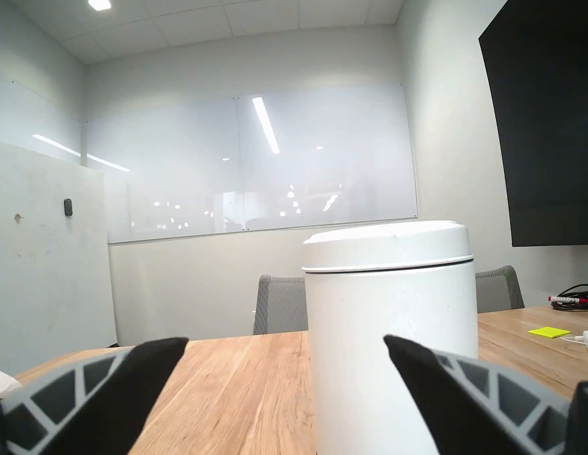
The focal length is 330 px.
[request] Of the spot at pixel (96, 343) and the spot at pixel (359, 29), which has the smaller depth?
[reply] spot at pixel (96, 343)
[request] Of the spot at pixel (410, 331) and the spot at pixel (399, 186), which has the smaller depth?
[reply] spot at pixel (410, 331)
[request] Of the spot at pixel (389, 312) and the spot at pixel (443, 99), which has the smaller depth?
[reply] spot at pixel (389, 312)
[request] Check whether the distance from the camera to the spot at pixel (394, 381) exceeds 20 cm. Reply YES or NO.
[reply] YES.
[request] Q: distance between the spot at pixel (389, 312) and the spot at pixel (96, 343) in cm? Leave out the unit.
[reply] 284
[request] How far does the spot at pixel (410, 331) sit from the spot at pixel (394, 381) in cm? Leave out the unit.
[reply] 4
